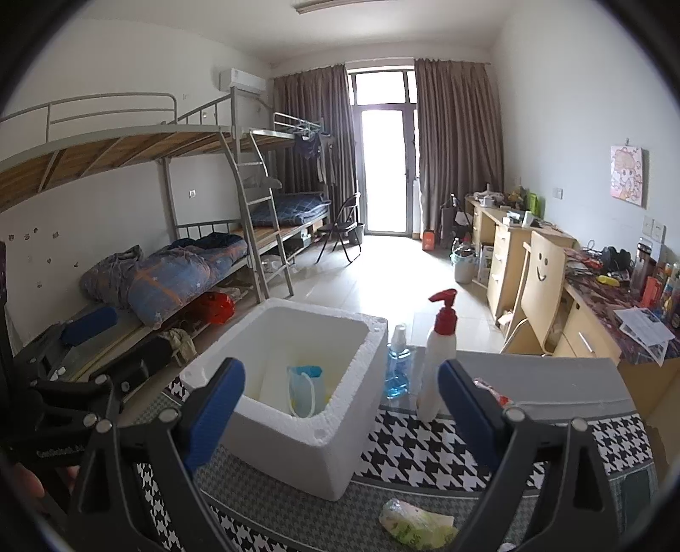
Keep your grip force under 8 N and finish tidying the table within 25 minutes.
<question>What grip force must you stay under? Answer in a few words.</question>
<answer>8 N</answer>
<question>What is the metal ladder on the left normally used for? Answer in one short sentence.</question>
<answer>It is used to climb up to the top bunk.</answer>
<question>Tell me the distance from the viewpoint to point (x=253, y=282). Answer in a sentence.</question>
<answer>Seen from the camera, point (x=253, y=282) lies at a depth of 2.07 m.</answer>
<question>At what distance from the camera does the small blue-liquid spray bottle near (x=398, y=365) appear? Answer in a sentence.</question>
<answer>The camera depth at the small blue-liquid spray bottle near (x=398, y=365) is 0.34 m.</answer>
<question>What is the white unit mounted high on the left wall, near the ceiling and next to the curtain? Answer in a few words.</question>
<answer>An air conditioner</answer>
<question>Which of these is closer to the viewer: the smiley-backed chair near (x=540, y=293) or point (x=376, y=254)? Answer in a sentence.</question>
<answer>When the smiley-backed chair near (x=540, y=293) and point (x=376, y=254) are compared by distance to the camera, the closer is the smiley-backed chair near (x=540, y=293).</answer>
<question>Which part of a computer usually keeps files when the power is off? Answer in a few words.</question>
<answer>The storage drive</answer>
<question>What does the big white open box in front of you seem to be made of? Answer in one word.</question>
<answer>Styrofoam</answer>
